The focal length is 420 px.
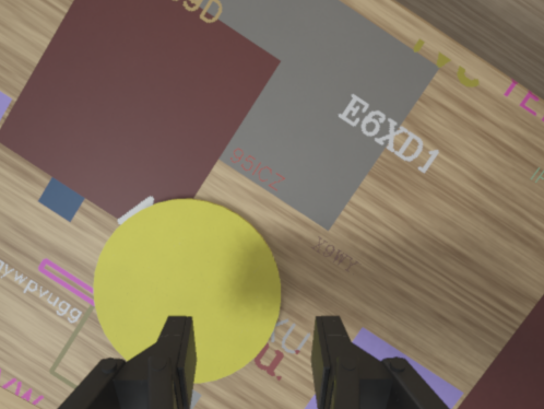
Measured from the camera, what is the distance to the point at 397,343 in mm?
205

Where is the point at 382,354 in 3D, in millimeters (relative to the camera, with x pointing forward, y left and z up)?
(206, -54, -73)

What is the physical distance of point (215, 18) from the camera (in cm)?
18.8

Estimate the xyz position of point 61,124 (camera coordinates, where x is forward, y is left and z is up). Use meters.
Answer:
(0.194, 0.100, 0.038)

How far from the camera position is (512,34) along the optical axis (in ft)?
1.260

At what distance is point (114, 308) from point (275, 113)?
0.398 ft

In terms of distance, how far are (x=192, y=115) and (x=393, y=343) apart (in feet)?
0.478

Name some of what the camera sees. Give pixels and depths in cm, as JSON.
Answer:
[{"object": "coaster", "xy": [189, 279], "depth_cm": 19.8}]

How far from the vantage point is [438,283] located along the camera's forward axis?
7.95 inches

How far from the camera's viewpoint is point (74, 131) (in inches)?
7.66

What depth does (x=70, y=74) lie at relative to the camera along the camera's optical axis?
19.2cm

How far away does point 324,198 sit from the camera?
19.8cm

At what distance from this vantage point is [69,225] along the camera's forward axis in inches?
7.86

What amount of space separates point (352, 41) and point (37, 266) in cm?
18.4
